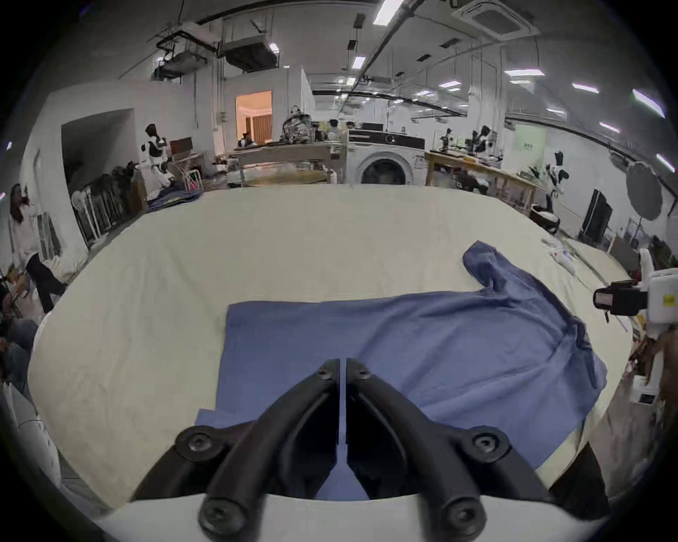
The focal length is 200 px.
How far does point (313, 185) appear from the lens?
86.4 centimetres

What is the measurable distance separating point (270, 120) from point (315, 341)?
21.712ft

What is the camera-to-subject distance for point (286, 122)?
4.170 ft

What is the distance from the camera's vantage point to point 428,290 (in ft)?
1.07

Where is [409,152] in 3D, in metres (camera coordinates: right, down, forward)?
(0.510, -0.864, 1.238)

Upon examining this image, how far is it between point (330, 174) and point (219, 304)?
62.51 inches

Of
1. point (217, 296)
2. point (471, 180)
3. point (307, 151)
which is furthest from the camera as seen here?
point (471, 180)

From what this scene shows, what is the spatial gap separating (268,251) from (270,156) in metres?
1.26

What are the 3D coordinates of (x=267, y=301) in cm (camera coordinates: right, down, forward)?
(-10.8, 4.6, 29.1)

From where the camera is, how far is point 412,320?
27.6 cm

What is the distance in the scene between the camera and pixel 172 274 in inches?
12.93

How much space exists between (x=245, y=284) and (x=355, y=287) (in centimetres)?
18.7

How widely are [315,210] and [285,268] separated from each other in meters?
0.30

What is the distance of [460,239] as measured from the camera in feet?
1.60

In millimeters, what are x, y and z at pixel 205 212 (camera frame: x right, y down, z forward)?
(-471, -207, 589)

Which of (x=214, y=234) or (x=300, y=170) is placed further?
(x=300, y=170)

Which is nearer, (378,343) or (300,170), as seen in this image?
(378,343)

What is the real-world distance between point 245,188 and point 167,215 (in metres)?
0.40

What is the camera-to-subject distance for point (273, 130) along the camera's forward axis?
4.76 meters

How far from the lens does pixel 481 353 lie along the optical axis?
0.23m

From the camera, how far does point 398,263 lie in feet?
1.27

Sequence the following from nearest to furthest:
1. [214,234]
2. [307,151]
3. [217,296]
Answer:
1. [217,296]
2. [214,234]
3. [307,151]

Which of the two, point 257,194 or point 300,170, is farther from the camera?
point 300,170
